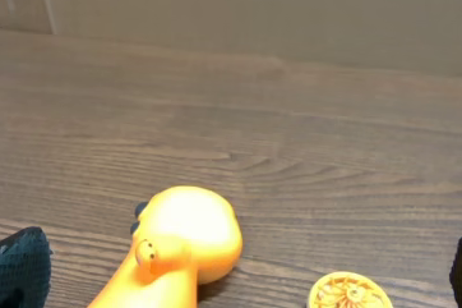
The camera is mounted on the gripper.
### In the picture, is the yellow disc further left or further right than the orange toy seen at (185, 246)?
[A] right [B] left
[A] right

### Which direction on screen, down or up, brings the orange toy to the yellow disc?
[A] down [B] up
[A] down

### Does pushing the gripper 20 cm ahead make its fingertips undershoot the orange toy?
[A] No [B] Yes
[A] No

